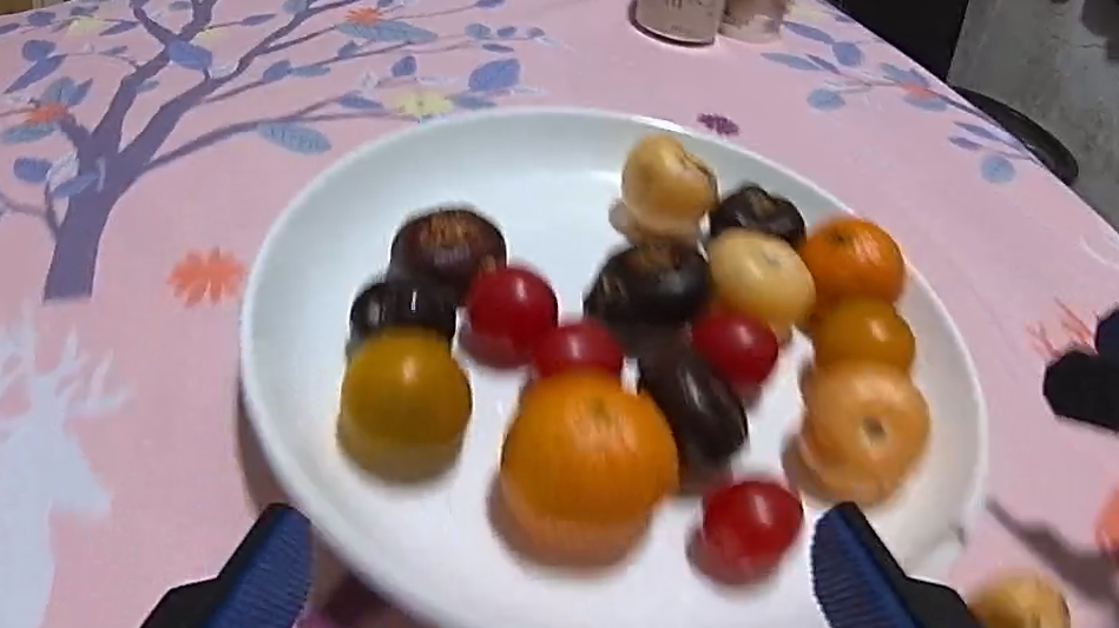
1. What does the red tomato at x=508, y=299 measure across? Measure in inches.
1.2
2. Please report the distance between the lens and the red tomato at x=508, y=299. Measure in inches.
9.1
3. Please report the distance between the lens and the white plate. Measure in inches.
7.2
